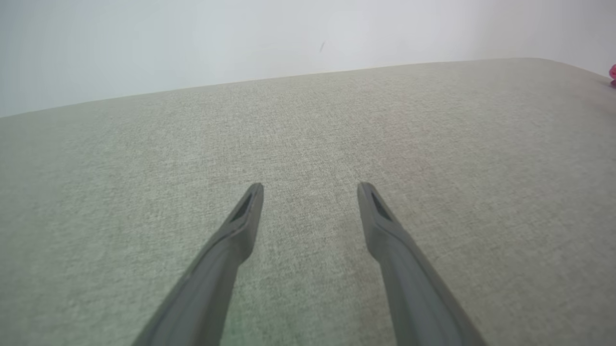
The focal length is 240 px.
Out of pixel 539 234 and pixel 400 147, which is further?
pixel 400 147

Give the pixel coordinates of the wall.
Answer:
(193, 39)

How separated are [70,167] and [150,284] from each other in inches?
4.86

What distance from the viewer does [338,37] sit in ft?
1.502

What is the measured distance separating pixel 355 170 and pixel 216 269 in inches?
4.05

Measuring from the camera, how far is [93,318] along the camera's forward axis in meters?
0.090

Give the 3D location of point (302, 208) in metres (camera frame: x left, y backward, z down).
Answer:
(0.003, -0.126, 0.013)

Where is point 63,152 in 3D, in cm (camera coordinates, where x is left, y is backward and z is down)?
(18.5, -16.8, -2.4)

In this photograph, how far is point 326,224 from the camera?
0.119 m

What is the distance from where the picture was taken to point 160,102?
23.4 cm

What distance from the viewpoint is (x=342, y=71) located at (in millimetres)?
284

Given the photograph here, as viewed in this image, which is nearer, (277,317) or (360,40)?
(277,317)

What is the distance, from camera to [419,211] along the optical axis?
12.5 centimetres

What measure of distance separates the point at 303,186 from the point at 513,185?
0.422ft

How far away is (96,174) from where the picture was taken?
0.147 metres

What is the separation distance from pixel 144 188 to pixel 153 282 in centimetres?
6.3

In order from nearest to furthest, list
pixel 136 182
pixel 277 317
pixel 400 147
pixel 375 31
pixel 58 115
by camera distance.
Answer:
1. pixel 277 317
2. pixel 136 182
3. pixel 400 147
4. pixel 58 115
5. pixel 375 31

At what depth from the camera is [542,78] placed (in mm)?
267
